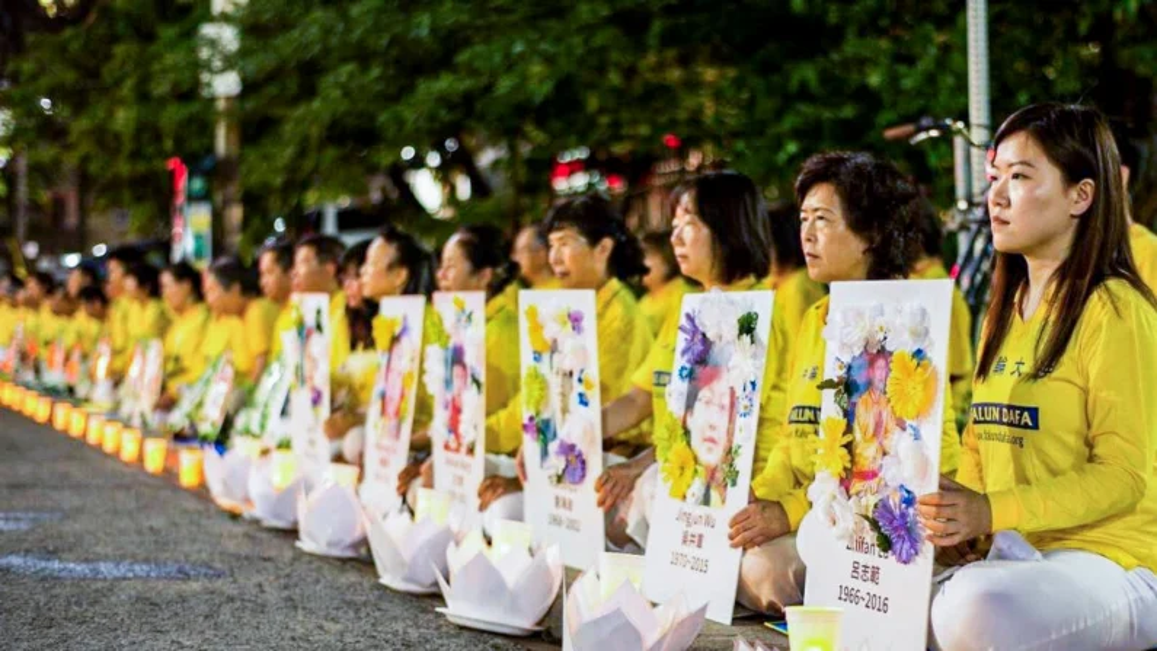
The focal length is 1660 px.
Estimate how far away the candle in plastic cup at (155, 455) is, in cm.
1003.9
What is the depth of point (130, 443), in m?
10.82
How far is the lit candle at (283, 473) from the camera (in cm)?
747.7
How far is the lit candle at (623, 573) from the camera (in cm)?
441.4
